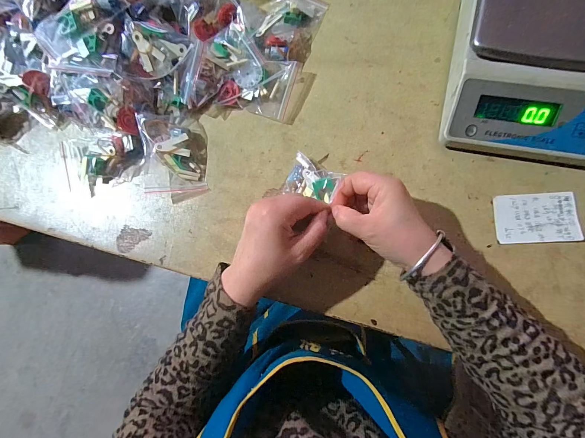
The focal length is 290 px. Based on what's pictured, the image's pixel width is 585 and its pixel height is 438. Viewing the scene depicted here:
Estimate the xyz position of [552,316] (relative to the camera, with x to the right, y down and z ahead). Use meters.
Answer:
(0.302, 0.114, 0.335)

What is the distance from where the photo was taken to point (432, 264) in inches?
11.16

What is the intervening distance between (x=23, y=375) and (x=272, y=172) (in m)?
1.450

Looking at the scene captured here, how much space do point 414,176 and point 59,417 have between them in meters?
1.519

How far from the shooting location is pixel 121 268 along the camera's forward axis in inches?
45.88

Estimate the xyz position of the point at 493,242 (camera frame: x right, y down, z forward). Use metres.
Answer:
(0.245, 0.029, 0.352)

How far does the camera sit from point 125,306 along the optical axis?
115.5 cm

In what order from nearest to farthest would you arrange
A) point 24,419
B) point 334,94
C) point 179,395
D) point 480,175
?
point 179,395 → point 480,175 → point 334,94 → point 24,419

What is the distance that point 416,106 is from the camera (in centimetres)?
38.3

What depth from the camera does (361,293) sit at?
0.363m

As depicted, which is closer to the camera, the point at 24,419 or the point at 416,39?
the point at 416,39

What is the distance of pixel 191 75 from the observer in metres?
0.385

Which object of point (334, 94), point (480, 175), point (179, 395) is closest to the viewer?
point (179, 395)

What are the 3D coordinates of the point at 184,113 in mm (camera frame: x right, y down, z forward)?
(-157, -153, 419)

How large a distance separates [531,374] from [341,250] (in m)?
0.215

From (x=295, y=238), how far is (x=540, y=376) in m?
0.259

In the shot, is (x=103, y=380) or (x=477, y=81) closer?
(x=477, y=81)

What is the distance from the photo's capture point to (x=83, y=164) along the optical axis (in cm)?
41.0

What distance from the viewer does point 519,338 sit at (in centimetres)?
27.1

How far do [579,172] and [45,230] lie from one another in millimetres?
721

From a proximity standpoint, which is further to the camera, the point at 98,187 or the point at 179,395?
the point at 98,187

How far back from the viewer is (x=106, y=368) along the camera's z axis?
3.727 feet

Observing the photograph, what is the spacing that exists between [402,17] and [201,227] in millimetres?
406
